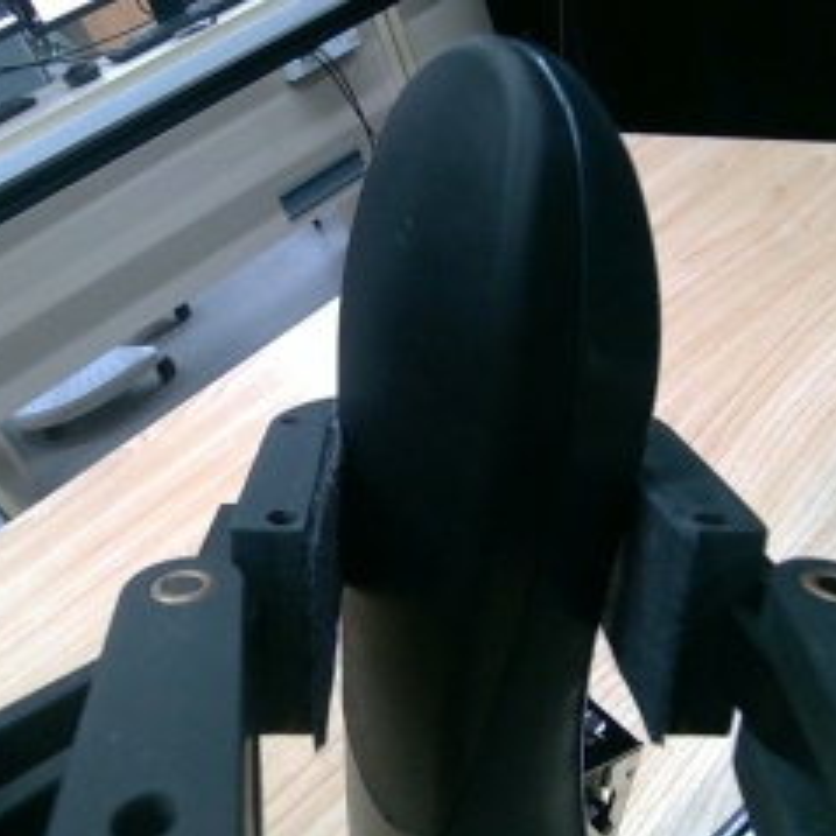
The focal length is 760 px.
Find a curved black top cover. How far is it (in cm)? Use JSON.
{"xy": [501, 292], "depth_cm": 7.1}
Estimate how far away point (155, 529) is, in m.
0.465
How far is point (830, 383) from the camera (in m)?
0.353
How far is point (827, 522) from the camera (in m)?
0.298
